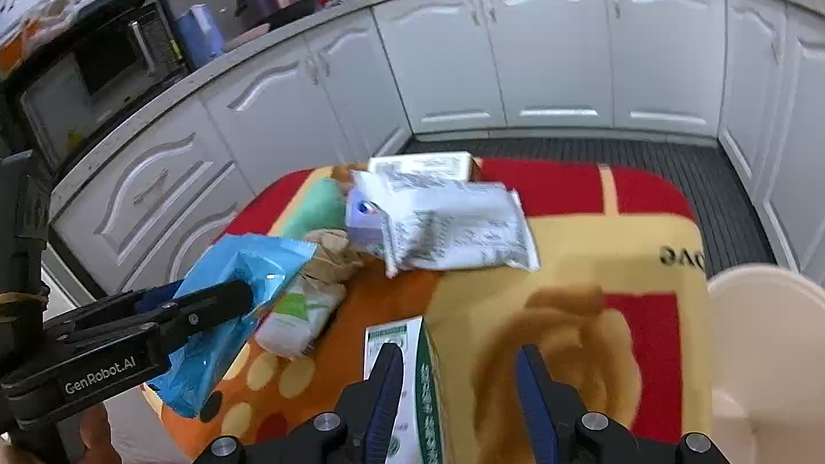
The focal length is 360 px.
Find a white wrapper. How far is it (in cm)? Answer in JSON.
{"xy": [461, 231], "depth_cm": 24.6}
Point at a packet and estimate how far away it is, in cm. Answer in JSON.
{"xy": [215, 344], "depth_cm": 14.0}
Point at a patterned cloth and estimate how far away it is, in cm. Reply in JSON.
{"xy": [616, 260], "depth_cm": 24.8}
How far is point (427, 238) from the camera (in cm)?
23.0
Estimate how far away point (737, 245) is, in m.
0.79
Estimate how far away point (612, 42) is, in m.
1.00
